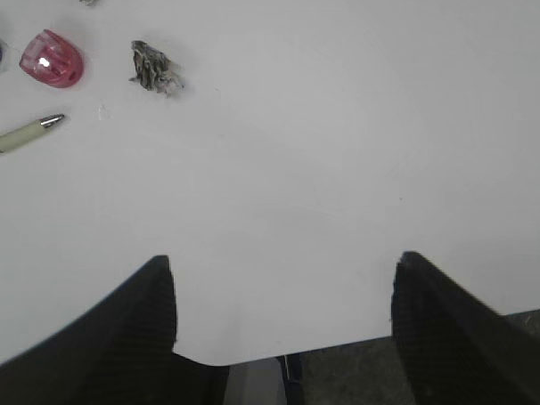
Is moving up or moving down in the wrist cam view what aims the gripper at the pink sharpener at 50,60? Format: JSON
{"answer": "up"}
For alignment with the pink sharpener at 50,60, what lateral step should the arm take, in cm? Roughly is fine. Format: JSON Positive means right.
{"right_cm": -17}
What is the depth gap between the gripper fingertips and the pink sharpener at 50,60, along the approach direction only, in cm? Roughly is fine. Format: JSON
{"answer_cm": 25}
